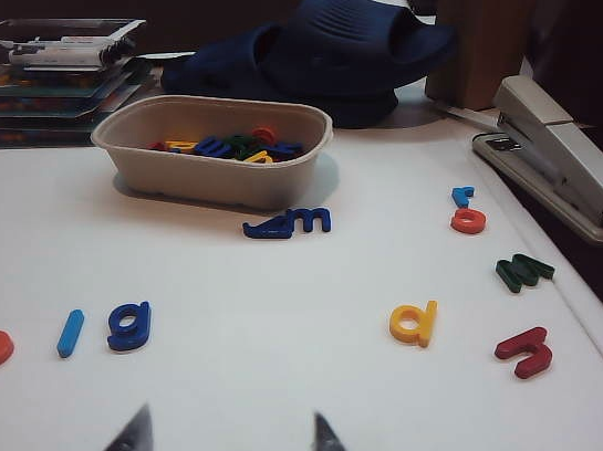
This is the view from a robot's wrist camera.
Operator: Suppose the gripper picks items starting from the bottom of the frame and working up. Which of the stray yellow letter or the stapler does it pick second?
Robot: the stapler
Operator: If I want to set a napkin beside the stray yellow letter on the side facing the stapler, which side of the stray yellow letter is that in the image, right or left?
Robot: right
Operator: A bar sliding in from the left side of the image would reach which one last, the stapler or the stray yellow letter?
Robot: the stapler
